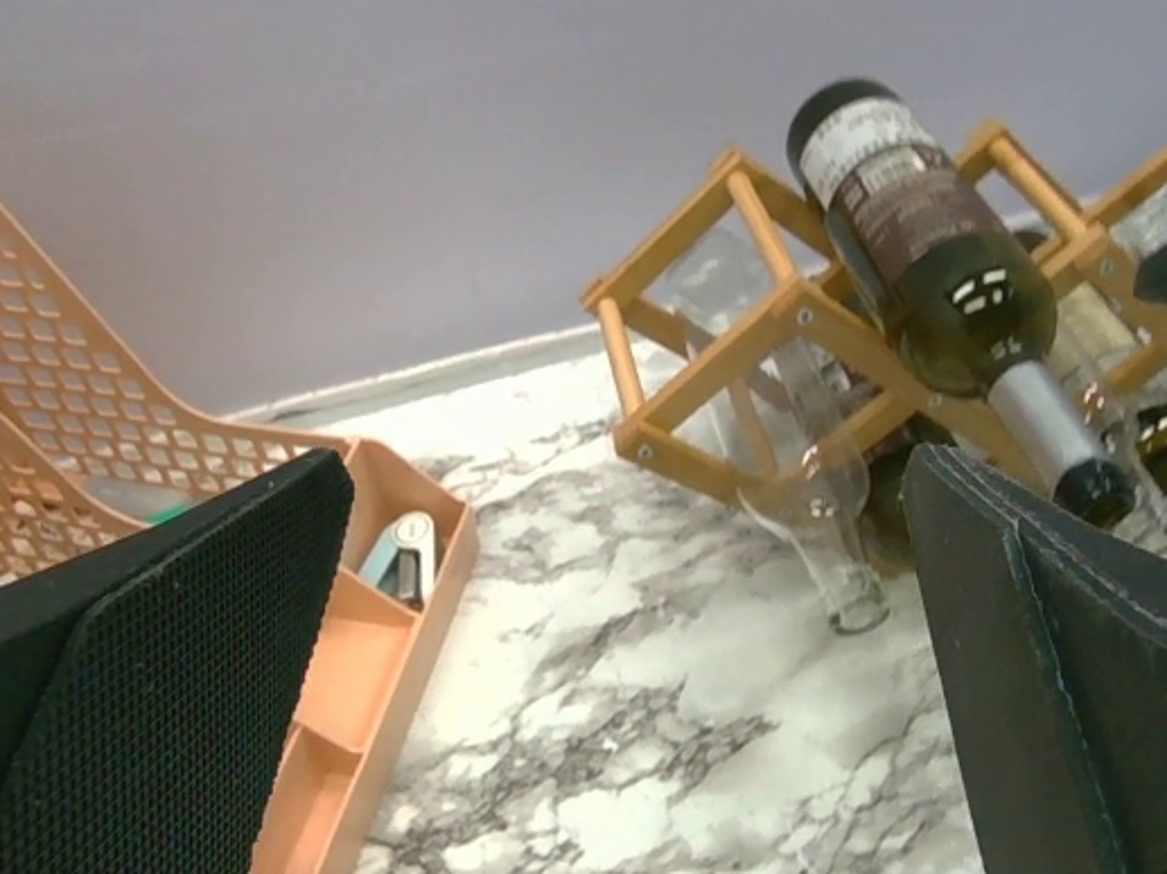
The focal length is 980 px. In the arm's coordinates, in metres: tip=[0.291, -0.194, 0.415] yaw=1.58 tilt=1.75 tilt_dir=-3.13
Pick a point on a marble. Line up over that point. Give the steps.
Marble: at (660, 732)
Spot straight below the gripper: below the image
Gap right in the image: about 0.004 m
Gap up in the image: about 0.171 m
Image right, in the arm's axes = (cos(yaw), sin(yaw)) = (cos(1.58), sin(1.58)) = (-0.009, 1.000)
Image up, in the arm's axes = (-sin(yaw), cos(yaw)) = (-1.000, -0.009)
Move = gap right * image right + gap up * image up = 0.004 * (-0.009, 1.000) + 0.171 * (-1.000, -0.009) = (-0.171, 0.002) m
Goal = tip + move = (0.291, -0.194) + (-0.171, 0.002) = (0.120, -0.192) m
Distance to move = sqrt((-0.171)^2 + 0.002^2) = 0.171 m
Lined up before the move (within 0.02 m)? 0.171 >= 0.02, so no
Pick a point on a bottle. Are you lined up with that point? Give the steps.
Bottle: at (953, 287)
Spot straight below the gripper: below the image
Gap right in the image: about 0.132 m
Gap up in the image: about 0.237 m
Image right, in the arm's axes = (cos(yaw), sin(yaw)) = (cos(1.58), sin(1.58)) = (-0.009, 1.000)
Image up, in the arm's axes = (-sin(yaw), cos(yaw)) = (-1.000, -0.009)
Move = gap right * image right + gap up * image up = 0.132 * (-0.009, 1.000) + 0.237 * (-1.000, -0.009) = (-0.238, 0.130) m
Goal = tip + move = (0.291, -0.194) + (-0.238, 0.130) = (0.053, -0.064) m
Distance to move = sqrt((-0.238)^2 + 0.130^2) = 0.271 m
Lined up (within 0.02 m)? 0.271 >= 0.02, so no
